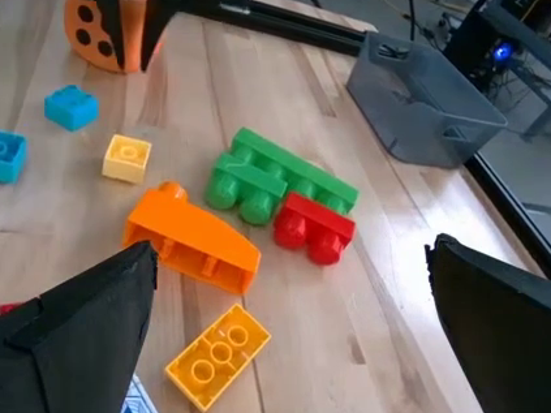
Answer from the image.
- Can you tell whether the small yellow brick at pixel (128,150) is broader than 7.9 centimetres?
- no
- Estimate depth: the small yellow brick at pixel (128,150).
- 34.6 centimetres
